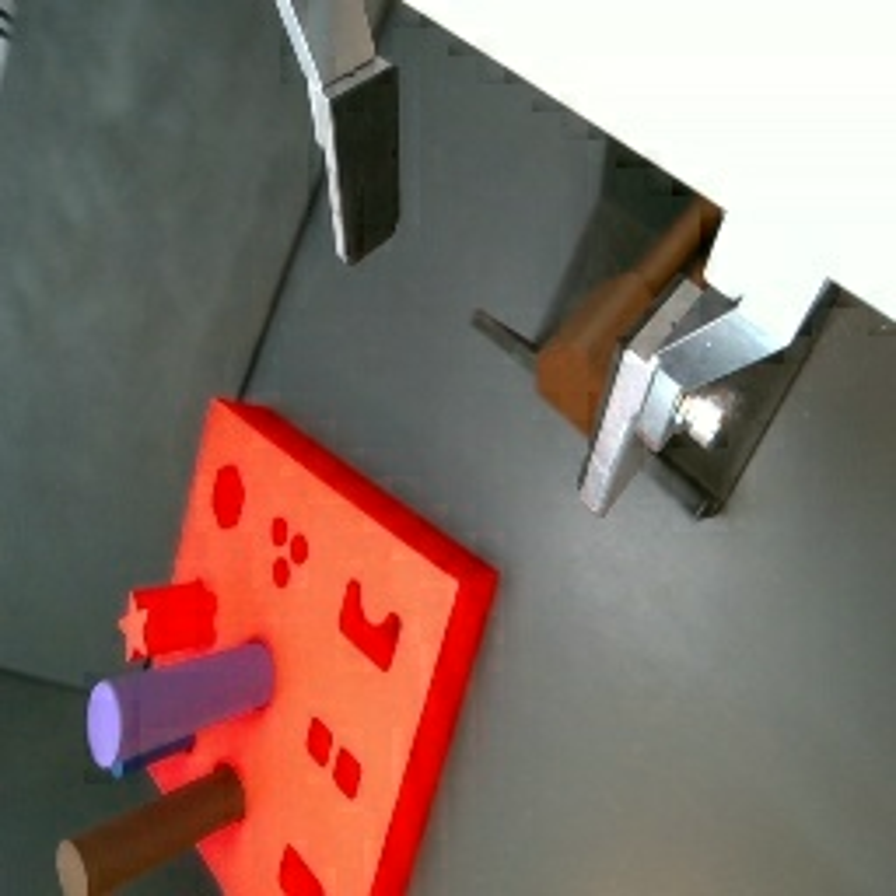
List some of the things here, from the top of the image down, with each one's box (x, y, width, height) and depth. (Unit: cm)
brown cylinder: [536, 196, 185, 238], 22.4 cm
red shape sorter board: [150, 402, 347, 494], 31.7 cm
purple cylinder: [88, 644, 185, 126], 28.0 cm
brown cylinder: [56, 766, 189, 130], 29.8 cm

